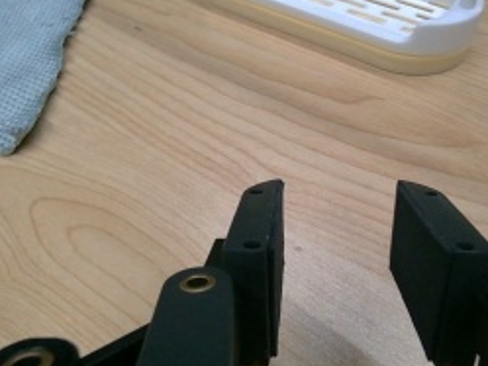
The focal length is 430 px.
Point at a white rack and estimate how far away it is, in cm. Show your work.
Location: (349, 12)
Opposite edges: (253, 20), (479, 20)
Size in pixels = 479 − 253 = 226 px
Physical size ≈ 11.8 cm
Distance = focal length × physical size ÷ size in pixels = 430 × 11.8 ÷ 226 = 22.5 cm
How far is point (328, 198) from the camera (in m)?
0.161
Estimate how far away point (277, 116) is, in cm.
19.0
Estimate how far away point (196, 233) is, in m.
0.151
